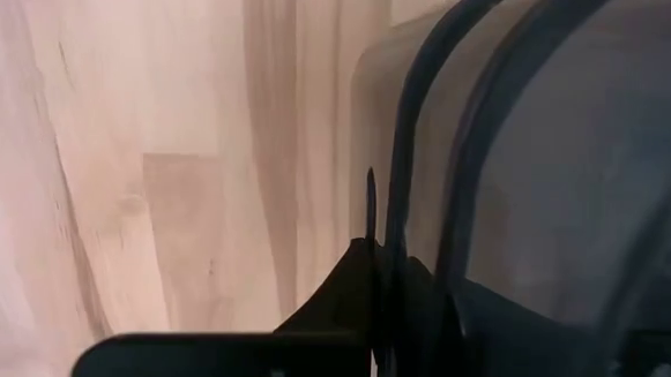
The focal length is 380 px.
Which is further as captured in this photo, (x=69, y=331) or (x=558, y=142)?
(x=69, y=331)

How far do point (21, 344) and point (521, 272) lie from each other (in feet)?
1.198

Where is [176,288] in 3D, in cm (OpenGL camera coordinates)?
(-11.4, -7.2, -27.1)

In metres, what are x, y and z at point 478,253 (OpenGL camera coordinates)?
(0.099, -0.045, -0.256)

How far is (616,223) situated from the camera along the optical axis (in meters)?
0.254

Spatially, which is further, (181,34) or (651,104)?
(651,104)

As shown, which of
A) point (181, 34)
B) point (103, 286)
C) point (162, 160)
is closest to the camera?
point (181, 34)

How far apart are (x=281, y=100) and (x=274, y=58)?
0.081ft

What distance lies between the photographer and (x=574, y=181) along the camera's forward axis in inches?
9.73

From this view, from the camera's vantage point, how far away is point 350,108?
23.3 centimetres

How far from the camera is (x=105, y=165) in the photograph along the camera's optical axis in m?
0.234

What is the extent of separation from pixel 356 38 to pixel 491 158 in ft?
0.377

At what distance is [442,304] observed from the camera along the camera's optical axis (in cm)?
6.6

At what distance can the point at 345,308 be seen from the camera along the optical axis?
0.066 meters

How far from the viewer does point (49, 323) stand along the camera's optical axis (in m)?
0.273

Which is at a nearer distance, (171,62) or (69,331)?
(171,62)

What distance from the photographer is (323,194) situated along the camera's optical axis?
253 mm

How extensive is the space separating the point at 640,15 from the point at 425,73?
0.134 meters

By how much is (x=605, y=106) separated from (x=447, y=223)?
0.413 feet

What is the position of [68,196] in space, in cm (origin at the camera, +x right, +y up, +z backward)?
(-16.9, -0.5, -24.0)

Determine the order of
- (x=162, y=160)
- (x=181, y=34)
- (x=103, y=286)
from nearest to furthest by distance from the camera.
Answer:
(x=181, y=34)
(x=162, y=160)
(x=103, y=286)

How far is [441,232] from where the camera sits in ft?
0.822

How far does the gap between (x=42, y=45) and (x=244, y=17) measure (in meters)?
0.111
